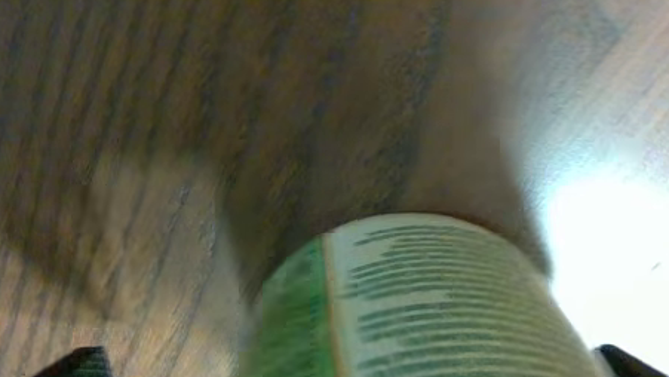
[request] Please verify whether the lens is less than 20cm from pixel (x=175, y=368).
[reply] Yes.
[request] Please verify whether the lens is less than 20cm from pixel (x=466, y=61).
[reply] Yes.
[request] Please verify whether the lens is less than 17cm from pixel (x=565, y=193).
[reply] Yes.
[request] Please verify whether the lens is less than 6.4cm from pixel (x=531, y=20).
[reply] No.
